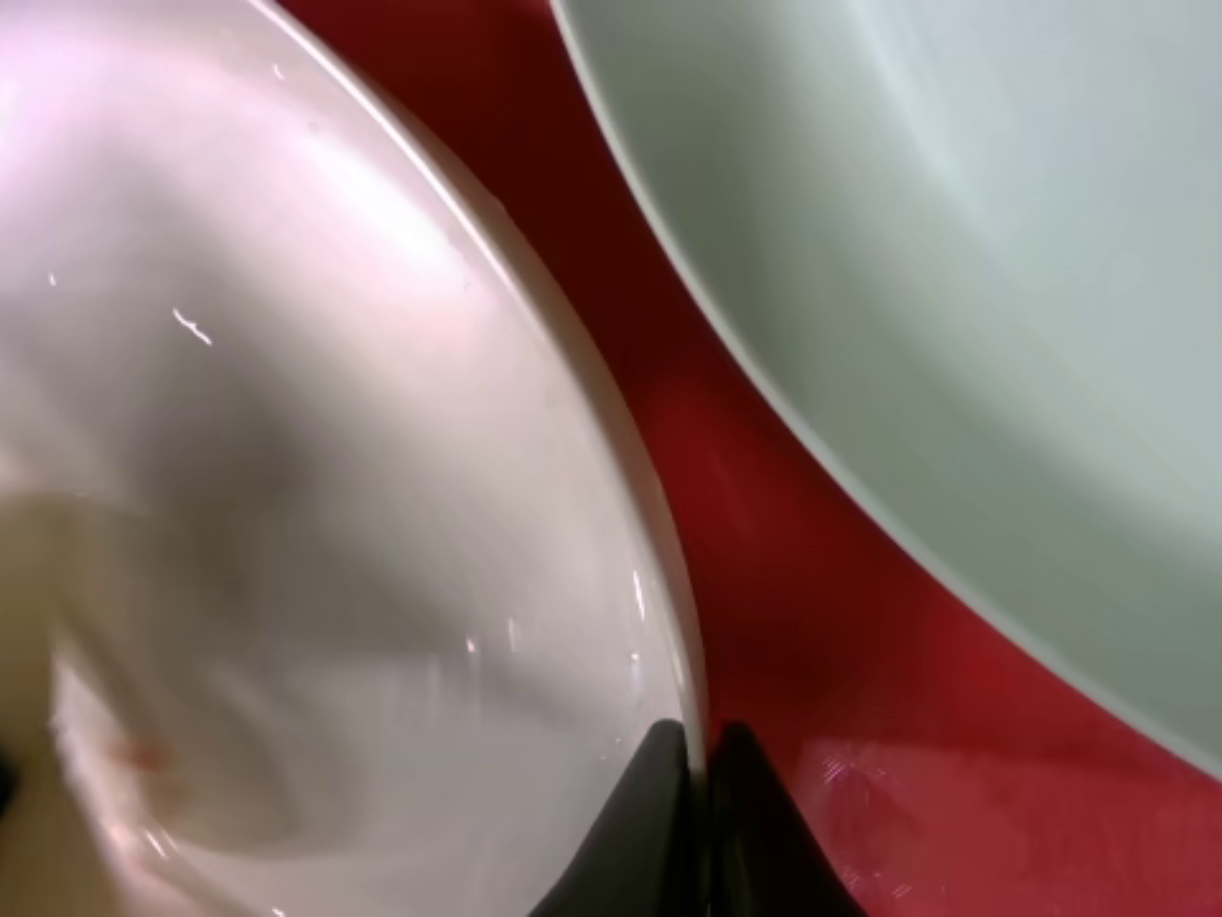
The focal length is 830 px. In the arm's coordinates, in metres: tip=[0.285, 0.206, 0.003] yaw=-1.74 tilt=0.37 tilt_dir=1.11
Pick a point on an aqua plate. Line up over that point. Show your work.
Aqua plate: pixel (1116, 281)
Going straight down, the gripper lands at: (734, 696)
Error right in the image ≈ 0.036 m
Error up in the image ≈ 0.055 m
Image right, in the arm's axes = (cos(yaw), sin(yaw)) = (cos(-1.74), sin(-1.74)) = (-0.168, -0.986)
Image up, in the arm's axes = (-sin(yaw), cos(yaw)) = (0.986, -0.168)
Move = error right × image right + error up × image up = 0.036 × (-0.168, -0.986) + 0.055 × (0.986, -0.168) = (0.048, -0.045) m
Goal = tip + move = (0.285, 0.206) + (0.048, -0.045) = (0.333, 0.161) m
Distance to move = √(0.048² + (-0.045)²) = 0.066 m
Lined up before the move (within 0.02 m)? 0.066 ≥ 0.02, so no
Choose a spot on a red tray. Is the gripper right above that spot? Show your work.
Red tray: pixel (915, 689)
Going straight down, the gripper lands at: (734, 696)
Error right in the image ≈ 0.022 m
Error up in the image ≈ 0.006 m
Image right, in the arm's axes = (cos(yaw), sin(yaw)) = (cos(-1.74), sin(-1.74)) = (-0.168, -0.986)
Image up, in the arm's axes = (-sin(yaw), cos(yaw)) = (0.986, -0.168)
Move = error right × image right + error up × image up = 0.022 × (-0.168, -0.986) + 0.006 × (0.986, -0.168) = (0.002, -0.023) m
Goal = tip + move = (0.285, 0.206) + (0.002, -0.023) = (0.287, 0.183) m
Distance to move = √(0.002² + (-0.023)²) = 0.023 m
Lined up (within 0.02 m)? 0.023 ≥ 0.02, so no
